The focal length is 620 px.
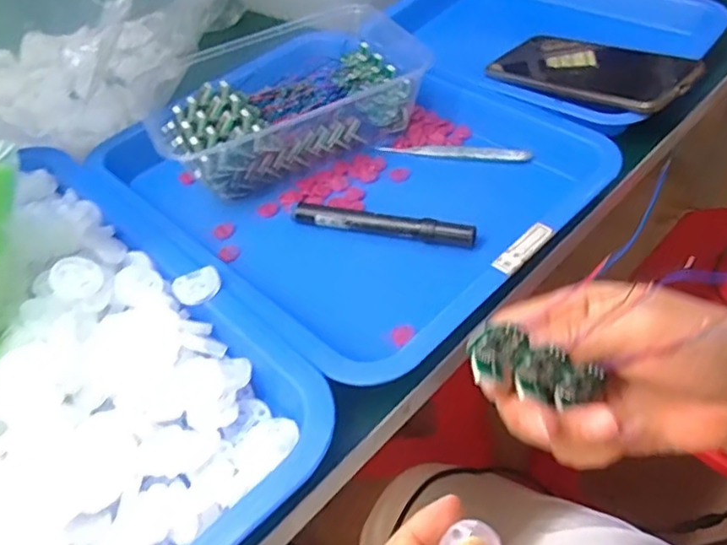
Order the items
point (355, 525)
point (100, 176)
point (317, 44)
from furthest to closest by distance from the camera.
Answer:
point (355, 525)
point (317, 44)
point (100, 176)

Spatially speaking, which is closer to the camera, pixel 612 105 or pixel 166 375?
pixel 166 375

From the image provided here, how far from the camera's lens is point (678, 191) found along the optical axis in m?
1.66

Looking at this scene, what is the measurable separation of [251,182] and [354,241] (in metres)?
0.09

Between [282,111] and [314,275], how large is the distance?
0.14m

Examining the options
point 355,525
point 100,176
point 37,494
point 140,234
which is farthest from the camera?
point 355,525

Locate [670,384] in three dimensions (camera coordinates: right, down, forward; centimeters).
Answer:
(12.9, 4.7, 25.2)

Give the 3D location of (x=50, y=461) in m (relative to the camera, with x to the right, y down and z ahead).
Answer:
(-0.152, 0.093, 0.313)

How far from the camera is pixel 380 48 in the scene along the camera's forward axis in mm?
542

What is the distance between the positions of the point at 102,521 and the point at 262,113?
308 millimetres

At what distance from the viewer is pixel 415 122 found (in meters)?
0.52

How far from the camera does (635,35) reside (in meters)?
0.58

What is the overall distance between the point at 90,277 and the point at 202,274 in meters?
0.06

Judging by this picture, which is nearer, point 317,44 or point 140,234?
point 140,234

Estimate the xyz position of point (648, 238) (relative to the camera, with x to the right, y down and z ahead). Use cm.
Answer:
(62.7, -7.5, 132.7)

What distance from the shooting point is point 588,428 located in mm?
244

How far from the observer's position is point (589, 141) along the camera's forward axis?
1.401ft

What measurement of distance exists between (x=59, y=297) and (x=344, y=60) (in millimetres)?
310

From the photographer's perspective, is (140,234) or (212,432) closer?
(212,432)

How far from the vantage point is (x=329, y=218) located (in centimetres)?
43.1

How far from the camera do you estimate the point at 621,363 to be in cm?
25.3

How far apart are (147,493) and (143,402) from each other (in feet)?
0.15

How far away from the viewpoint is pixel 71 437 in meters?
0.32
